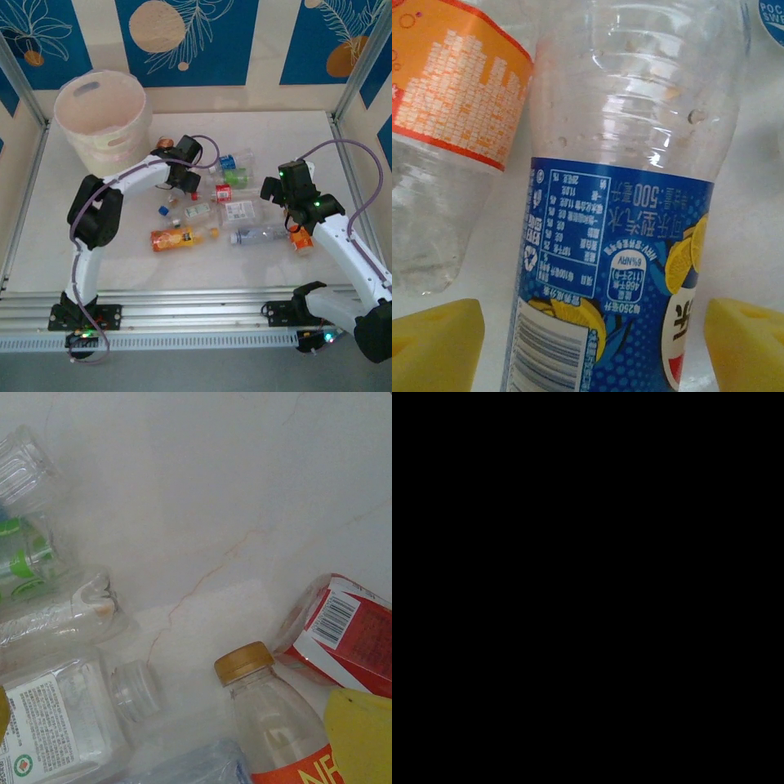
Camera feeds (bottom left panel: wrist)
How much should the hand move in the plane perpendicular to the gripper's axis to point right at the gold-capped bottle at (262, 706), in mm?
right 64 mm, down 93 mm
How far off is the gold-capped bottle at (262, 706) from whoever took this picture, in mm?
212 mm
